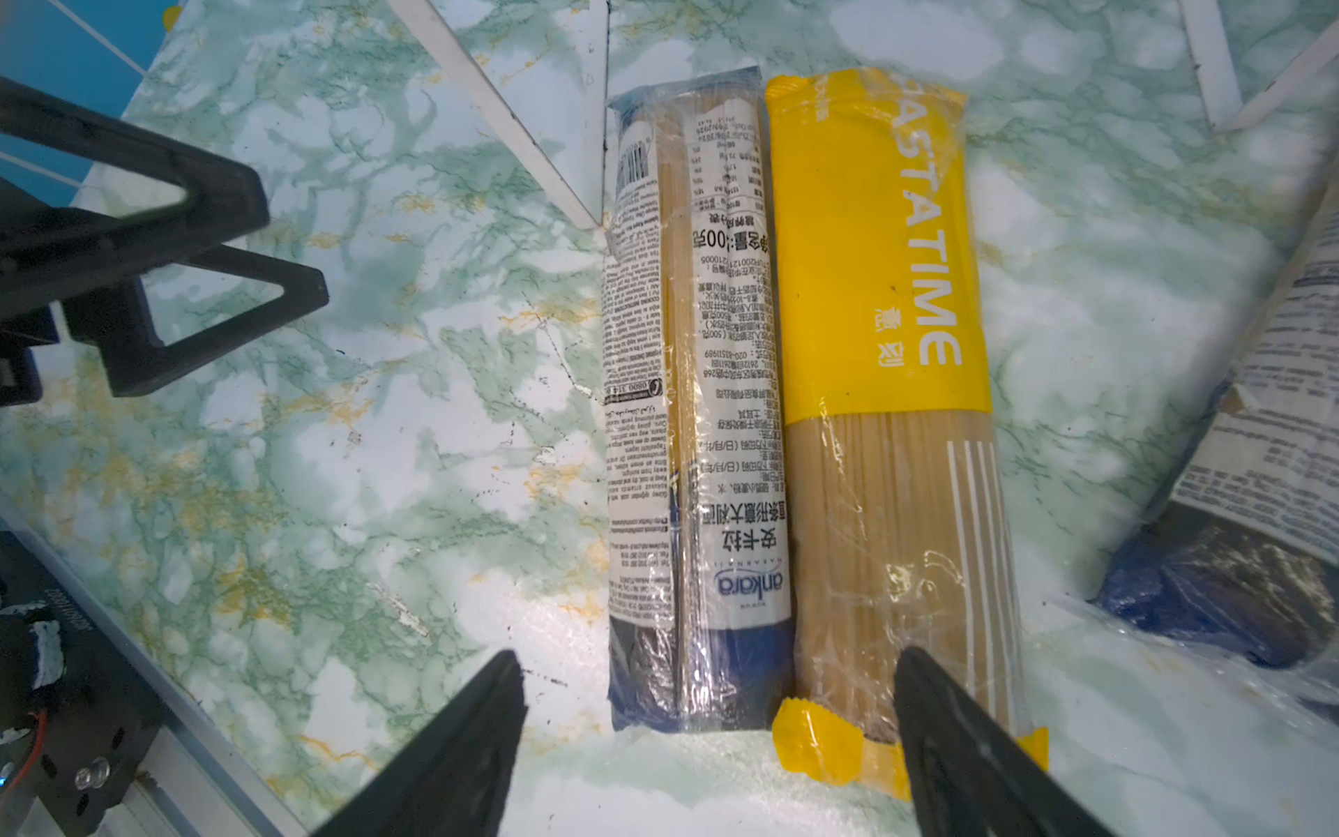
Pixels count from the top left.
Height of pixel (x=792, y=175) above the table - 26 mm
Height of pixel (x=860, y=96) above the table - 29 mm
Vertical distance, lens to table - 211 mm
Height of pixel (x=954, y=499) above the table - 34 mm
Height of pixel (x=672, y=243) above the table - 34 mm
